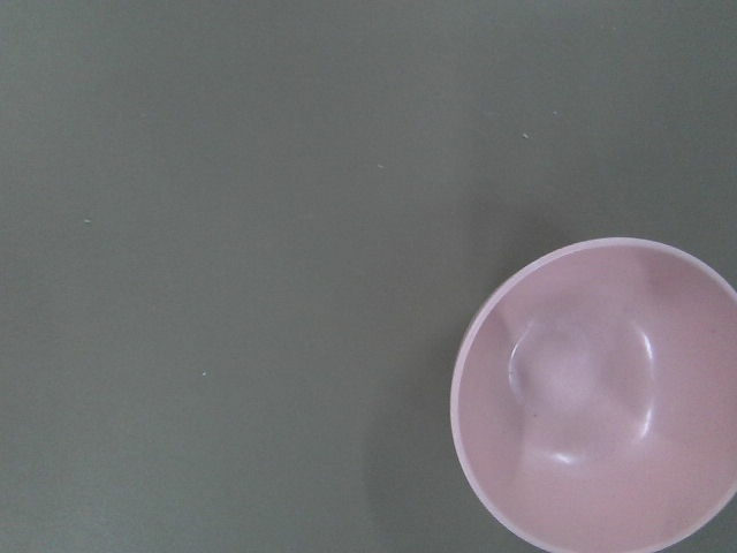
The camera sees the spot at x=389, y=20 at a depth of 233 millimetres.
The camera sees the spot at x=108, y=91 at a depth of 231 millimetres.
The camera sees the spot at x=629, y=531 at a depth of 223 millimetres.
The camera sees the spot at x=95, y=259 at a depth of 238 millimetres.
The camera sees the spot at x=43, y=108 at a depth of 231 millimetres.
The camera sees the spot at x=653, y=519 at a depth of 225 millimetres.
